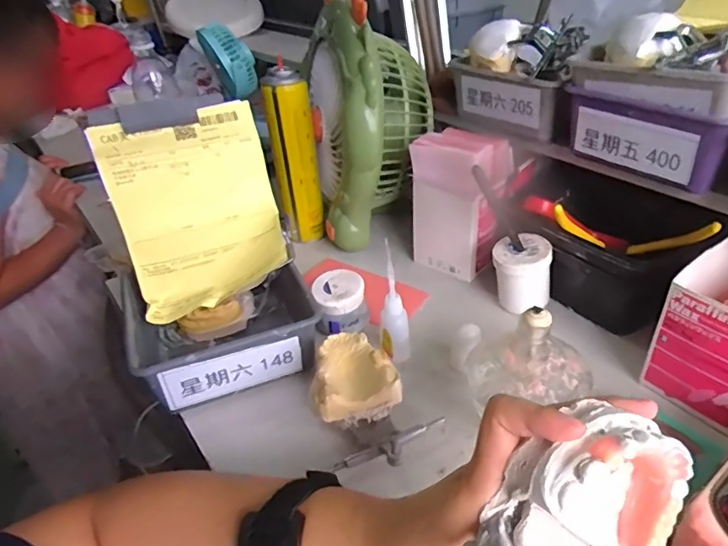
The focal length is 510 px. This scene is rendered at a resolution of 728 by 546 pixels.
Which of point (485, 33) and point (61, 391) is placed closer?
point (485, 33)

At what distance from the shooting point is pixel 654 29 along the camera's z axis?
0.433 m

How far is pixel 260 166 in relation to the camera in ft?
1.787

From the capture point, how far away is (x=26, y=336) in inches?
35.36

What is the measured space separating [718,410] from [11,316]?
99.3cm

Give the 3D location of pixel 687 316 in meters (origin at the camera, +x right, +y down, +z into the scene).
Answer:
(0.247, 0.033, 0.374)

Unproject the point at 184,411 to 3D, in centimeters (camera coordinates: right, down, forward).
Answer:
(-15.2, 11.9, 43.9)

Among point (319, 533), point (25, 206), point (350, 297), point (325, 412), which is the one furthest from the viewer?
point (25, 206)

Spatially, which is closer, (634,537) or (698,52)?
(634,537)

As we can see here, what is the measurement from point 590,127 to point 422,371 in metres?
0.280

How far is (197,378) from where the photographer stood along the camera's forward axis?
424 mm

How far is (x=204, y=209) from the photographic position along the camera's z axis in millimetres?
535

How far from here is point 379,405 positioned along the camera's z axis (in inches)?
15.33

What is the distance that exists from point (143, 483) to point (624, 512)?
293 millimetres

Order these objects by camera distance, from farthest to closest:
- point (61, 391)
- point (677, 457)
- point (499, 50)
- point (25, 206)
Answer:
1. point (61, 391)
2. point (25, 206)
3. point (499, 50)
4. point (677, 457)

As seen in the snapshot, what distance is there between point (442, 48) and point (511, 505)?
640 millimetres

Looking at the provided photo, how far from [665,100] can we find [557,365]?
0.242 m

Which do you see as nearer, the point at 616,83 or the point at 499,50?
the point at 616,83

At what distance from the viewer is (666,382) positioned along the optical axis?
406mm

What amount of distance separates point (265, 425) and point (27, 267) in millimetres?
642

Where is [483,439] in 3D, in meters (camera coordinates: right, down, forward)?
(0.056, 0.078, 0.231)

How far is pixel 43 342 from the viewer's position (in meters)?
0.909

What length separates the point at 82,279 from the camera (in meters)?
0.879
